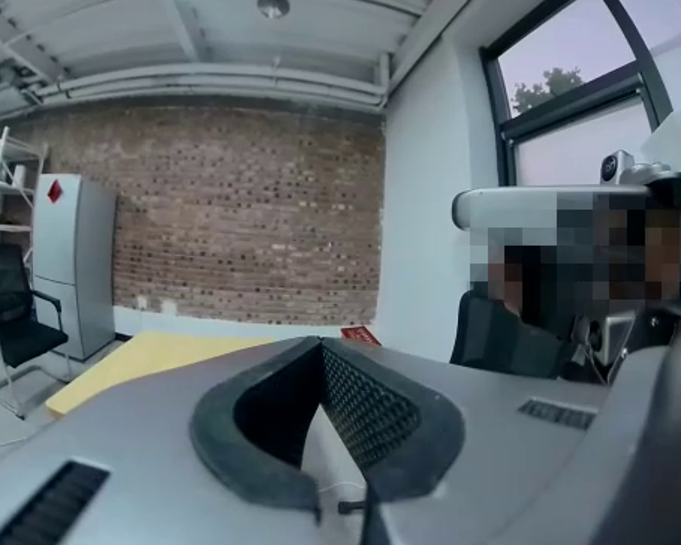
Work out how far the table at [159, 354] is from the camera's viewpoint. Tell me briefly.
The camera is 0.7 m from the table at [159, 354].

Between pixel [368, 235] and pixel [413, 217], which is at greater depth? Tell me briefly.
The farther one is pixel [368, 235].

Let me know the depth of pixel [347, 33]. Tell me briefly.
Close to 1.2 m.

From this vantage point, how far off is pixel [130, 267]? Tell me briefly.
About 1.6 m.

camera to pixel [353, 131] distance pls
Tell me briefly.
It's about 1.9 m away.

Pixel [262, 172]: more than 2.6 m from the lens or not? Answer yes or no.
No.

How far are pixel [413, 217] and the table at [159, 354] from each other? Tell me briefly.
Just about 1.7 m.

